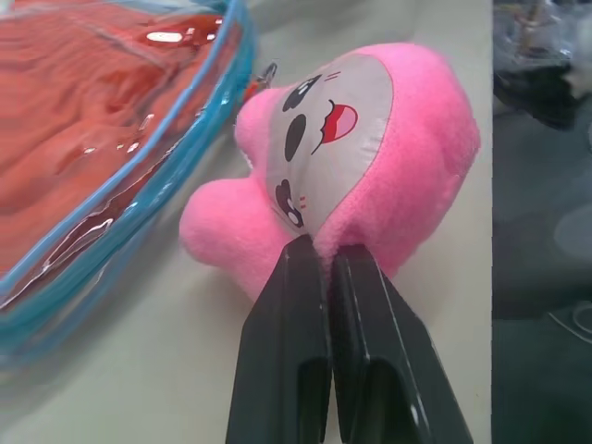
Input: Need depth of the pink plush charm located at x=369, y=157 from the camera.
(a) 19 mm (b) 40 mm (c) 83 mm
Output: (c)
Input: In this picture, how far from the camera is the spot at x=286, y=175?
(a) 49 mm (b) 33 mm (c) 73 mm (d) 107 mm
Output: (d)
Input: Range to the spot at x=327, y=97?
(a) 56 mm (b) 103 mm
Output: (b)
